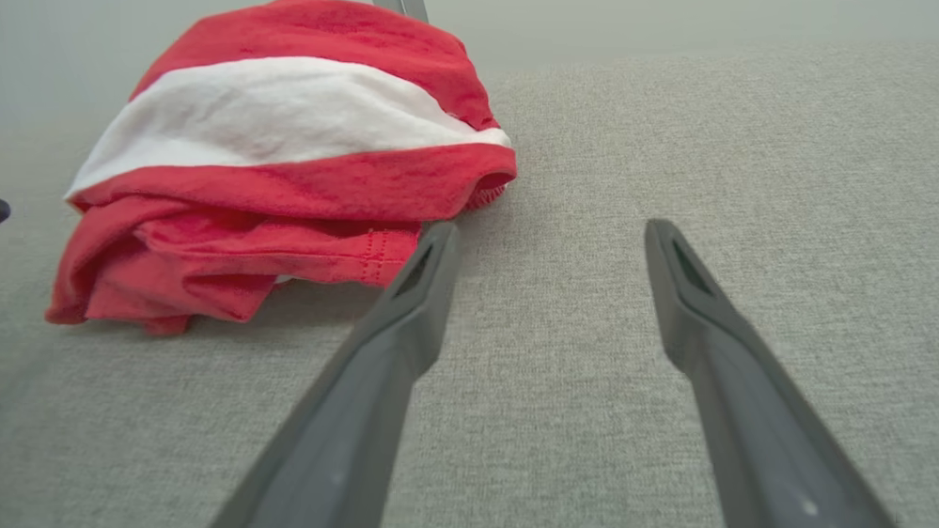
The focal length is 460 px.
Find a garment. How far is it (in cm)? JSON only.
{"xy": [280, 144], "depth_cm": 16.4}
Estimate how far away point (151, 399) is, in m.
0.174
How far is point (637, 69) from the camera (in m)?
0.366
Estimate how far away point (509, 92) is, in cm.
34.9
